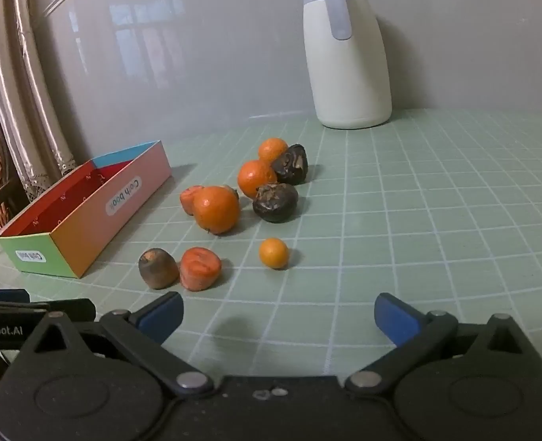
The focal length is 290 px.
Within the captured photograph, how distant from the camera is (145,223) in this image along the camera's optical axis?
12.71 inches

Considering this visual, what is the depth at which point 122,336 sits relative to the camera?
7.0cm

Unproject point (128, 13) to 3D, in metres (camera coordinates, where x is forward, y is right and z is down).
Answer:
(0.511, -0.345, -0.495)

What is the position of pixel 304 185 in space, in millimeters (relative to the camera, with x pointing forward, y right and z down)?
(313, 36, -38)

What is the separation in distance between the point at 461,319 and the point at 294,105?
1.694 ft

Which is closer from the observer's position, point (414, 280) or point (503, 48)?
point (414, 280)

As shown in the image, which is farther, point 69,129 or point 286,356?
point 69,129

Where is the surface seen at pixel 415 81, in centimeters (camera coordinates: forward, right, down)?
(46.2, 27.0, -26.4)

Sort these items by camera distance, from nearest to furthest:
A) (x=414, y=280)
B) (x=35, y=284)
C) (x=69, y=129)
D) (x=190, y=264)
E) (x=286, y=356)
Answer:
(x=286, y=356) → (x=414, y=280) → (x=190, y=264) → (x=35, y=284) → (x=69, y=129)

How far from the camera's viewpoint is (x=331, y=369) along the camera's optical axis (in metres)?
0.131

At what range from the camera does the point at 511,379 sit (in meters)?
0.042

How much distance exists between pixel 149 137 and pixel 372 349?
28.68 inches

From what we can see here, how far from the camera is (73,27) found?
552mm

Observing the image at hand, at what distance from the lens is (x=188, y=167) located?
454mm

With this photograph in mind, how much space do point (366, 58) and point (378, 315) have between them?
1.253 ft

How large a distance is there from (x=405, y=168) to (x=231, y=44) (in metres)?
0.439

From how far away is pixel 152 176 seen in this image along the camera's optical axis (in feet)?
1.278

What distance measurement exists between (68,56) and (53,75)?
104 mm

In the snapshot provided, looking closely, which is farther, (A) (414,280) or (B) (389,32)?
(B) (389,32)

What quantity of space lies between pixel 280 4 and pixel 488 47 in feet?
1.341

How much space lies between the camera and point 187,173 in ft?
1.403

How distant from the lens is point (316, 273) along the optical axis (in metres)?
0.198

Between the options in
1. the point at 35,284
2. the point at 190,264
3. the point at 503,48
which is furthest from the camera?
the point at 503,48
